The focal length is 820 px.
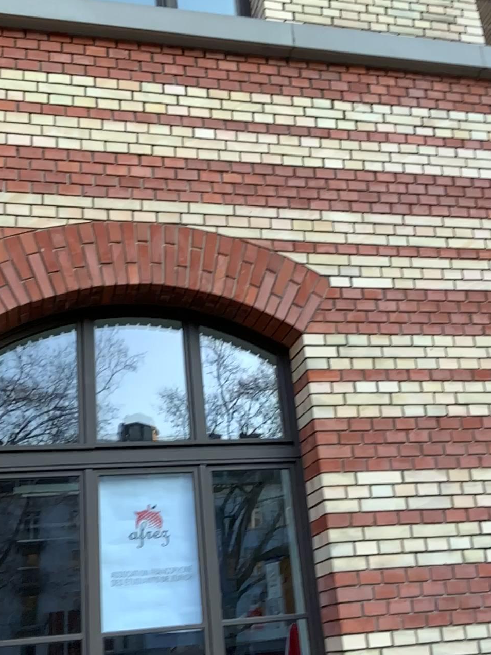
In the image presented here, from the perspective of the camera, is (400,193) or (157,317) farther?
(400,193)

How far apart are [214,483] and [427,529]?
111 cm

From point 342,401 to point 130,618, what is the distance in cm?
152

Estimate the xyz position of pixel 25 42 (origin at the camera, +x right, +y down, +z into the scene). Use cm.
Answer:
(-125, -161, 471)

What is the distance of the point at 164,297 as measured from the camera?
4.37 meters

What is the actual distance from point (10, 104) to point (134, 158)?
2.37 feet

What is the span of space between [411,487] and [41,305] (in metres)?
2.12

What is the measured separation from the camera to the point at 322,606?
13.2 ft

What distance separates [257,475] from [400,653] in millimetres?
1121

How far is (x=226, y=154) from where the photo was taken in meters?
4.76

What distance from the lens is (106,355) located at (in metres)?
4.38

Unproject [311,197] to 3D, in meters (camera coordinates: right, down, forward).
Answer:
(0.38, -0.75, 4.78)

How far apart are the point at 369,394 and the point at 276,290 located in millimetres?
757

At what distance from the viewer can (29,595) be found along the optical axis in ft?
12.6

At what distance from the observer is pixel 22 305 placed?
13.5 feet

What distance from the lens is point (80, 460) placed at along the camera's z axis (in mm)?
4077

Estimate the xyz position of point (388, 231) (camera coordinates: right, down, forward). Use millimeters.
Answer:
(838, -556, 4811)

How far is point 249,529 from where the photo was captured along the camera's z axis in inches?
167

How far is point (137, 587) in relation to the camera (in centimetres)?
403
